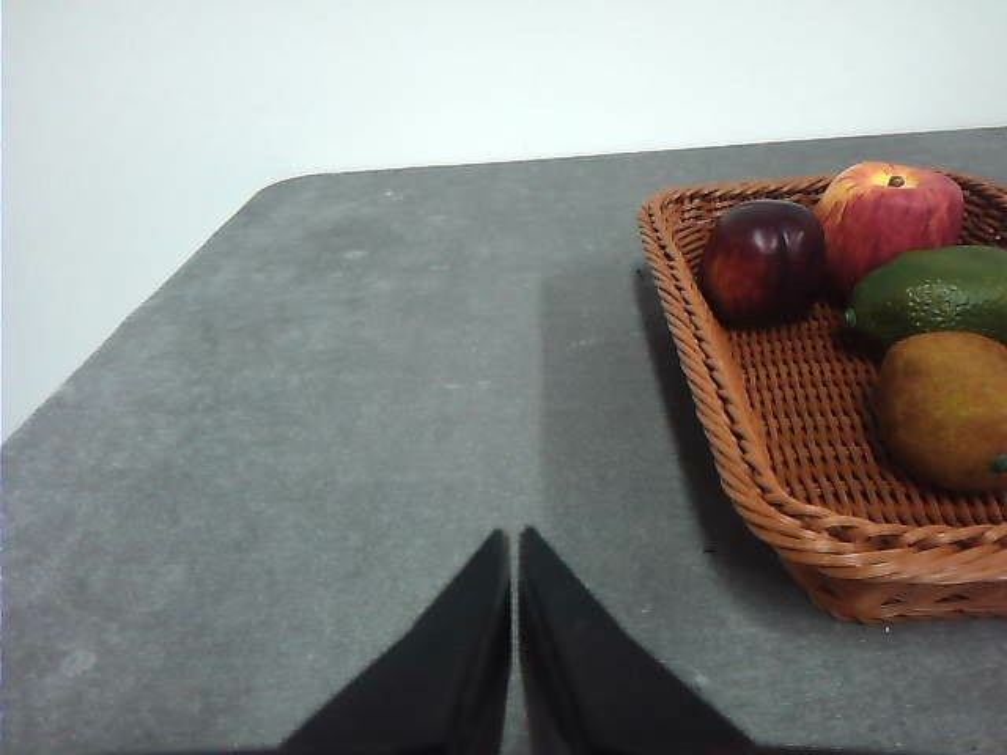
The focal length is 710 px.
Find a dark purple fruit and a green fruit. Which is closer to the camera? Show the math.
Dark purple fruit: pixel (763, 260), depth ≈ 35.2 cm
Green fruit: pixel (936, 290), depth ≈ 31.2 cm
Compare the depths: 31.2 < 35.2
Answer: green fruit
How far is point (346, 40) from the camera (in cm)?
65.0
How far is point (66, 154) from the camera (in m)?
0.701
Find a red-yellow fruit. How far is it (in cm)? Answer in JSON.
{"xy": [889, 220], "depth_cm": 34.8}
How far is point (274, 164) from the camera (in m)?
0.709
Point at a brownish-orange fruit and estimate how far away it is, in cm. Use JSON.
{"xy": [944, 409], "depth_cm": 25.3}
